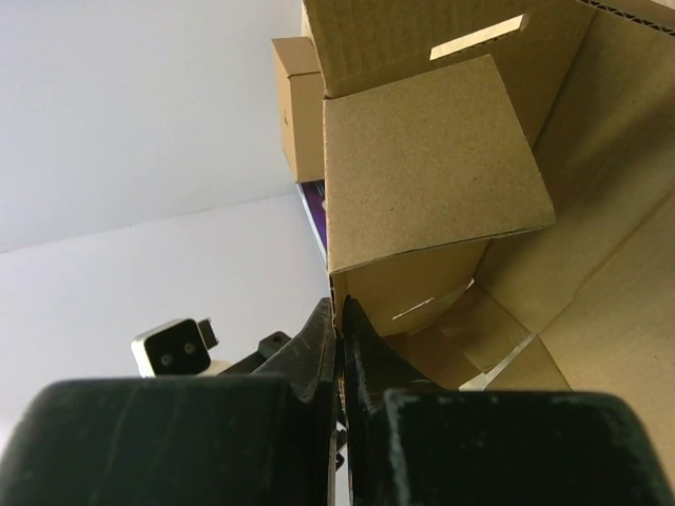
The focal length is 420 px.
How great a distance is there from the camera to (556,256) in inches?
8.03

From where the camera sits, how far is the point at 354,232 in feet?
0.333

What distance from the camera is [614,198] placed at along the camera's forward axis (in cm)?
16.3

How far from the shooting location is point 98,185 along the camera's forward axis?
77.0cm

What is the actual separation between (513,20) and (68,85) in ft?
2.137

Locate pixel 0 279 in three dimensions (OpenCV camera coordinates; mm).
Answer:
(-711, 42, 843)

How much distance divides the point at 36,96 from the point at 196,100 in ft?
0.702

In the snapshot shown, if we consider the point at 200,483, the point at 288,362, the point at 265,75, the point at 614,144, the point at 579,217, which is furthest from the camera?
the point at 265,75

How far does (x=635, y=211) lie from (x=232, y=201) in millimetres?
894

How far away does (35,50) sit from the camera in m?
0.514

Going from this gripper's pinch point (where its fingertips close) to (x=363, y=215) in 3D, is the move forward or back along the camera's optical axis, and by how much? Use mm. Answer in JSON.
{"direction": "back", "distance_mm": 47}

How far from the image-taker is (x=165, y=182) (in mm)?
826

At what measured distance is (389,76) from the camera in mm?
114

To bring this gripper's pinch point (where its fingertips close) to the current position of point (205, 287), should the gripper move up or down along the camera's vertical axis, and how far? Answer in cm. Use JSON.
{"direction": "down", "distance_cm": 4.2}

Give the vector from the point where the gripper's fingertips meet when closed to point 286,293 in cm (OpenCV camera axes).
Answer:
(-12.9, 5.7, 76.2)

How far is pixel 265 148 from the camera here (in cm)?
82.1

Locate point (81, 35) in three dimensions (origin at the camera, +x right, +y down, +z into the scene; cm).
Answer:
(-33.2, -28.2, 51.4)

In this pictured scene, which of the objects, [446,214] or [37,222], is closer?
[446,214]

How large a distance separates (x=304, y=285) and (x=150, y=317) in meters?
0.327

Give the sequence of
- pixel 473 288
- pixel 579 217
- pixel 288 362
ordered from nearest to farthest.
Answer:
pixel 288 362
pixel 579 217
pixel 473 288

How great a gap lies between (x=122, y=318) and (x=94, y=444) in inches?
36.87

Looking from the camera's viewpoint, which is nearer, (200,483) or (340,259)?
(200,483)

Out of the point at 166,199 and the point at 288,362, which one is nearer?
the point at 288,362

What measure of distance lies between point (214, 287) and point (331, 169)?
0.842 metres

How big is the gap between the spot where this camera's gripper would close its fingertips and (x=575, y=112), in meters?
0.118

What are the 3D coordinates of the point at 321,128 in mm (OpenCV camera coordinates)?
(-34, -181, 570)

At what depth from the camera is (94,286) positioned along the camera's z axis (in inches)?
34.09
